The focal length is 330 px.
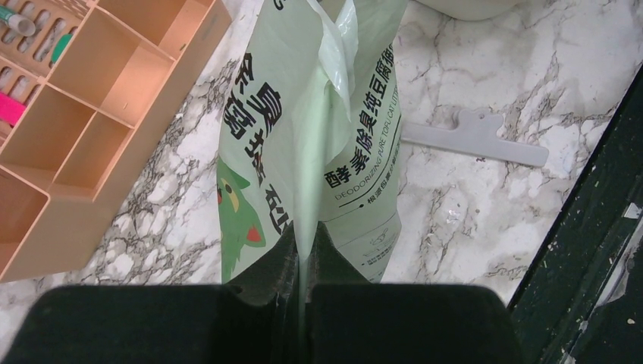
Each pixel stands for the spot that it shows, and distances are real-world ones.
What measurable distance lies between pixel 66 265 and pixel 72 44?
0.212 meters

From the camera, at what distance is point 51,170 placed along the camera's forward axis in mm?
324

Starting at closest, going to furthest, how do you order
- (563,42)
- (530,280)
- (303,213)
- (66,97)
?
(303,213), (66,97), (530,280), (563,42)

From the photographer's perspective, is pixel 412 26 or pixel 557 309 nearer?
pixel 557 309

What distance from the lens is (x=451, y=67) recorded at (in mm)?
353

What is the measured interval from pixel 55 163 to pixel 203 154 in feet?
0.465

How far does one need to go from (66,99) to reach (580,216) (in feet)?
1.679

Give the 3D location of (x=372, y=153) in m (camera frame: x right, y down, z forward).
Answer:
(0.026, -0.017, 0.178)

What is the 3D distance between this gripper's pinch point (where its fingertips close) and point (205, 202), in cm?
23.7

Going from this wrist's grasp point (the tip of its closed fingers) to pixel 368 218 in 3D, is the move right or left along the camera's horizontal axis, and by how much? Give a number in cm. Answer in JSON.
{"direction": "right", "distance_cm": 3.3}

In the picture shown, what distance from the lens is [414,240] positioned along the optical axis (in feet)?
1.098

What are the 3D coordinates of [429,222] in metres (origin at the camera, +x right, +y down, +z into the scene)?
(0.107, 0.038, 0.336)

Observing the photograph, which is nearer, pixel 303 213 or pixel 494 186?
pixel 303 213

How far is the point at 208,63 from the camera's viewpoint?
0.370 meters

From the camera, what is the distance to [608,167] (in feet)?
1.087

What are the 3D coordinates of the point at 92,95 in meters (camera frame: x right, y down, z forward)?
(-0.235, -0.092, 0.329)

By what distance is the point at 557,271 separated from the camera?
323mm

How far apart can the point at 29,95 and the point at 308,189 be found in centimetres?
43.6

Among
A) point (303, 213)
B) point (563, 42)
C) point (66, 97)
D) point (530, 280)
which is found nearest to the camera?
point (303, 213)

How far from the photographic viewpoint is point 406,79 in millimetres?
354

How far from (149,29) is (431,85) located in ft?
1.019

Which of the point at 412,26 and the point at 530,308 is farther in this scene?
the point at 412,26

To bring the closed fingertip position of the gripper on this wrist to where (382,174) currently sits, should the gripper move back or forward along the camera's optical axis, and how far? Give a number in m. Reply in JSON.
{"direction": "forward", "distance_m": 0.044}

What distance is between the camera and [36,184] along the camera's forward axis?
27.3 cm

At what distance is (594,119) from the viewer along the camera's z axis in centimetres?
33.7

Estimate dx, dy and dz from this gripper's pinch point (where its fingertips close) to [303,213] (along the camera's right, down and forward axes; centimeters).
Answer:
(0.0, -0.9, -3.0)

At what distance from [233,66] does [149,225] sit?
0.649 feet
